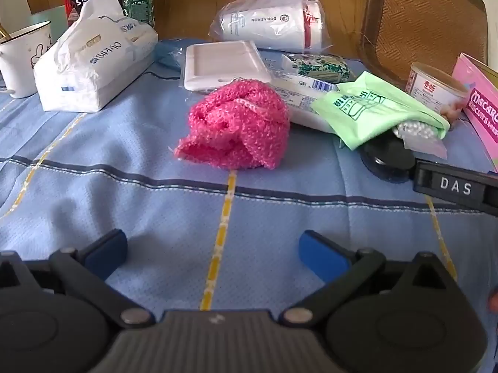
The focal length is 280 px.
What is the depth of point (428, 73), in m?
0.238
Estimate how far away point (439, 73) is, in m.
0.252
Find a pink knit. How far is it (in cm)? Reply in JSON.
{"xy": [239, 126], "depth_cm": 16.4}
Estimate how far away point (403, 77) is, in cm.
38.2
